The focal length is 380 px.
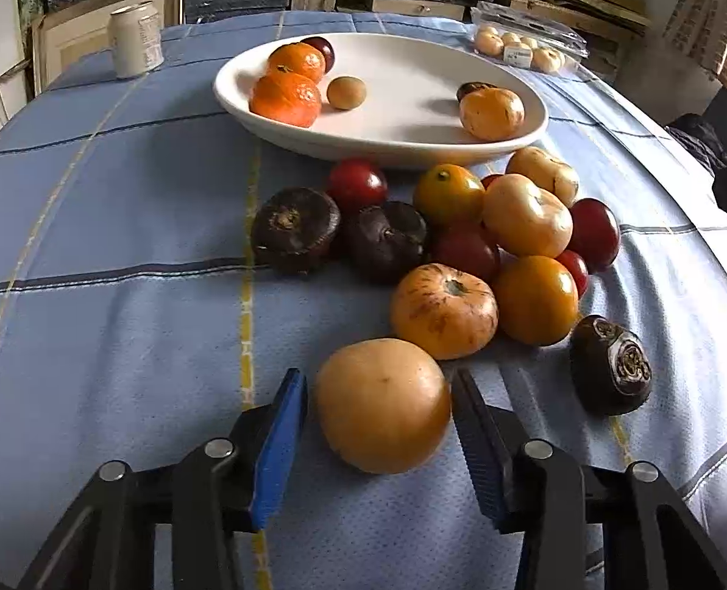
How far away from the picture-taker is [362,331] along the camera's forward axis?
0.16m

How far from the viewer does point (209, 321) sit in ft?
0.50

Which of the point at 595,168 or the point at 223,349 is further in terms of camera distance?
the point at 595,168

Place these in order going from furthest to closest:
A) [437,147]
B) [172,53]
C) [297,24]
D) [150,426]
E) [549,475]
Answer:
[297,24] → [172,53] → [437,147] → [150,426] → [549,475]

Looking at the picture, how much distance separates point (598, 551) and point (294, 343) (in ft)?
0.49

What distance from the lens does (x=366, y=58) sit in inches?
12.83

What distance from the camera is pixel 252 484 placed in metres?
0.07

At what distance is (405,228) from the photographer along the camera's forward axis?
0.542 ft

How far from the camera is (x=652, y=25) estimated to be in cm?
92.9

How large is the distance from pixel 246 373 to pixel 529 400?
4.49 inches

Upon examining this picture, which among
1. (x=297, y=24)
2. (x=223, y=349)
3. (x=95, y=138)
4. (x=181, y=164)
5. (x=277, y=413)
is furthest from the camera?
(x=297, y=24)

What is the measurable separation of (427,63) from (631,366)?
0.34 m

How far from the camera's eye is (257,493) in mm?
69

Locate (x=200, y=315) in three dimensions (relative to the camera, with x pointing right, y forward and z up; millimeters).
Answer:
(-71, 154, -9)

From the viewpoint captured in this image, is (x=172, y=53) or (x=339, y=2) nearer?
(x=172, y=53)

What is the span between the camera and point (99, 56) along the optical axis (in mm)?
390

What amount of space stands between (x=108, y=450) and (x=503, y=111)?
28.0cm

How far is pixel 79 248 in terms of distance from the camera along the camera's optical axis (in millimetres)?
170

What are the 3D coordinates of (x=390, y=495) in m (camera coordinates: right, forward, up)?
(0.009, 0.116, -0.069)

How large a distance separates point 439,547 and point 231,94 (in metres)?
0.28

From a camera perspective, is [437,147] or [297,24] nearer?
[437,147]

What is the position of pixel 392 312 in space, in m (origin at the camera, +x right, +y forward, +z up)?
(0.011, 0.142, -0.007)

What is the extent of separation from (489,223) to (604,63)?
1.74m
